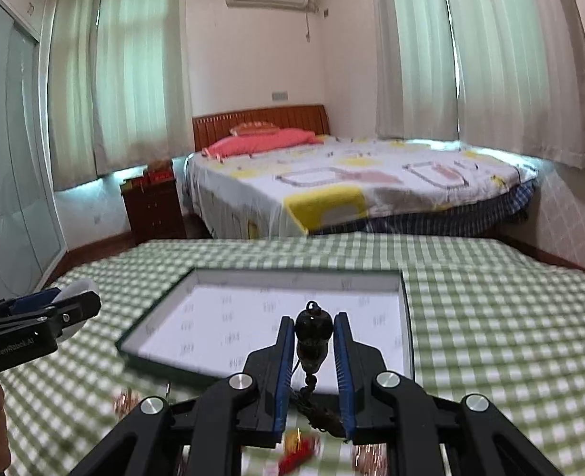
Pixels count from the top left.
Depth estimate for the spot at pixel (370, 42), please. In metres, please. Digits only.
2.02
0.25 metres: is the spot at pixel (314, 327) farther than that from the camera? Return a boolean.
false
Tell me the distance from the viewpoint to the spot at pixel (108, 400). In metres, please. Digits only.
0.24
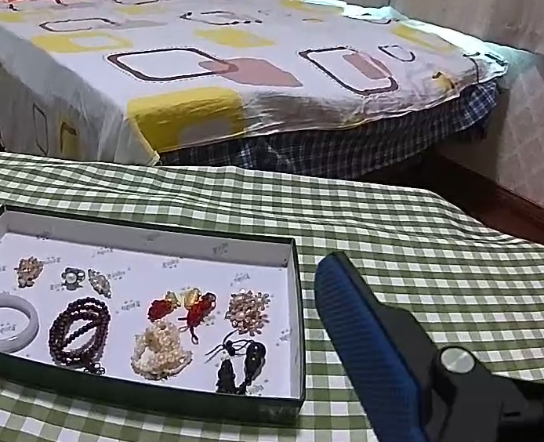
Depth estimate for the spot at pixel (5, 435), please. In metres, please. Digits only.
0.29
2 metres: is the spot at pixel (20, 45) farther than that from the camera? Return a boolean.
false
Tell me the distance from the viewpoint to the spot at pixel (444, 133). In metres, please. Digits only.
1.40
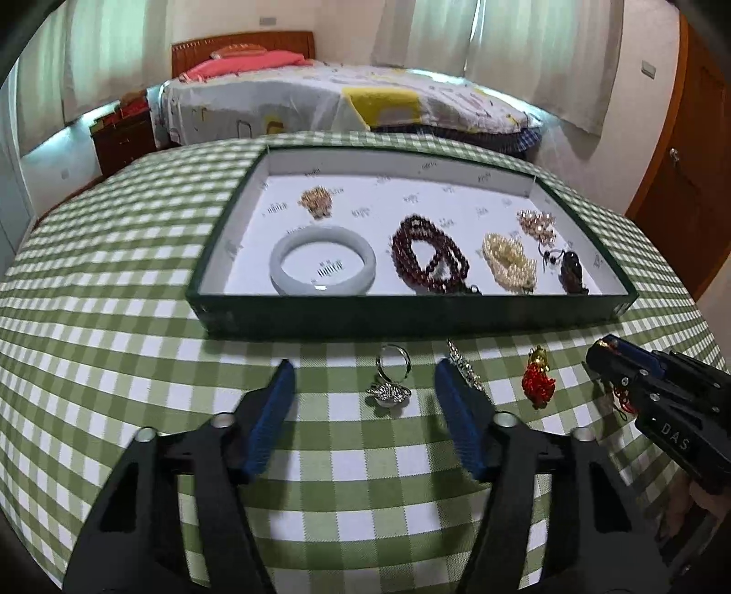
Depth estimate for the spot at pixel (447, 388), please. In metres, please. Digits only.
0.10
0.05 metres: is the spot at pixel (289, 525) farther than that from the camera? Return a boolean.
true
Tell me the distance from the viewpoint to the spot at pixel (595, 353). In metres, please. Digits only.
0.14
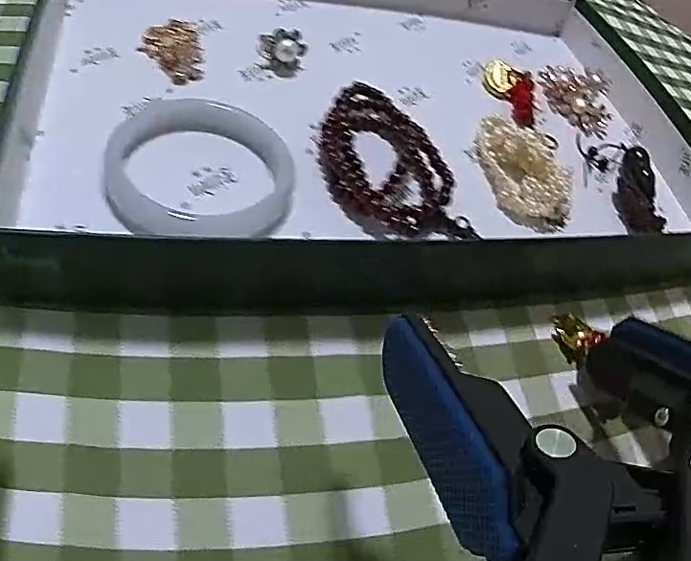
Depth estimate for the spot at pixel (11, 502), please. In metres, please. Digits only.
0.13
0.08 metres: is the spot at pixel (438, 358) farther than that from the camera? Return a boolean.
true
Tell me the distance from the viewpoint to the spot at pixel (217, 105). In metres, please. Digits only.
0.22
